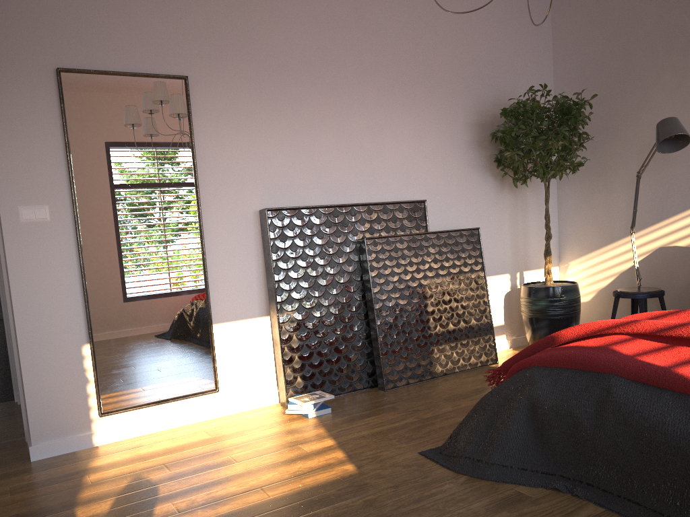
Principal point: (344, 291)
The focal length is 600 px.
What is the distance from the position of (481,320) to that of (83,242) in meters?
2.72

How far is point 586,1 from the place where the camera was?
4.63 m

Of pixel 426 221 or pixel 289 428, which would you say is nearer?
pixel 289 428

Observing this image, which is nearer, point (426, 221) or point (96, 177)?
point (96, 177)

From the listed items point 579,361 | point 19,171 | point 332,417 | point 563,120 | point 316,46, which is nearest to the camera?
point 579,361

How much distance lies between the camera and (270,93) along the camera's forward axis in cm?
369

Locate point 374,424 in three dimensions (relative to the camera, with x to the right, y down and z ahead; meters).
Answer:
(0.17, 0.74, 3.30)

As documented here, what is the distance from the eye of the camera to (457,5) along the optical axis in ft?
14.5

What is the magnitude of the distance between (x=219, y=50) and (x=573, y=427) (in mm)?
2805

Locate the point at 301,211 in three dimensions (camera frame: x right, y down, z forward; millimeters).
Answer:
(-274, -506, 3759)

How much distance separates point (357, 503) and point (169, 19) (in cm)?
277

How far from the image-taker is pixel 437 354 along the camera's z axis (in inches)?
164

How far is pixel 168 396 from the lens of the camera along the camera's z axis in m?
3.46

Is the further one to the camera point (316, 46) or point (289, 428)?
point (316, 46)

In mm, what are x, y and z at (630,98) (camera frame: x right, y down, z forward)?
(2116, -1430, 4425)

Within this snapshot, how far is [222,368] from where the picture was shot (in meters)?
3.63

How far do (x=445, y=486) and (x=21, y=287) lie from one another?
2.30 metres

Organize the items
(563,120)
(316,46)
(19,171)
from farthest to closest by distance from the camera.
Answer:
(563,120)
(316,46)
(19,171)

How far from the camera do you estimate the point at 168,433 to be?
11.2 ft

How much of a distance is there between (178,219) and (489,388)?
7.17ft

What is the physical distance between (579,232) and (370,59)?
226cm

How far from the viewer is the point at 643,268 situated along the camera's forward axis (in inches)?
177

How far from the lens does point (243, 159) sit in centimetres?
363
